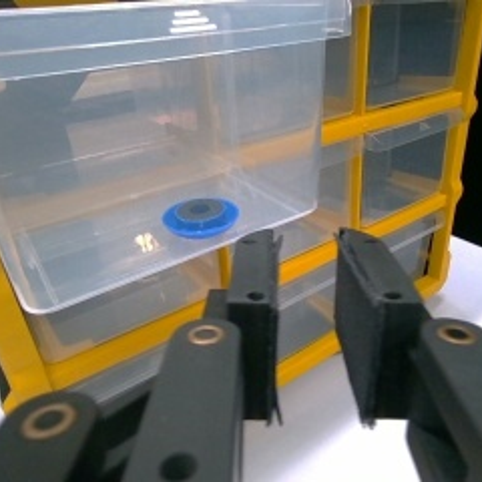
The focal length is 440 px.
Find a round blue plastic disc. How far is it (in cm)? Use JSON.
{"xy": [199, 217], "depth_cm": 15.1}
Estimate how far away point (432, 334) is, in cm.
7.0
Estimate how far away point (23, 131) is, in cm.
10.9
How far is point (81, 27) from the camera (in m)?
0.096
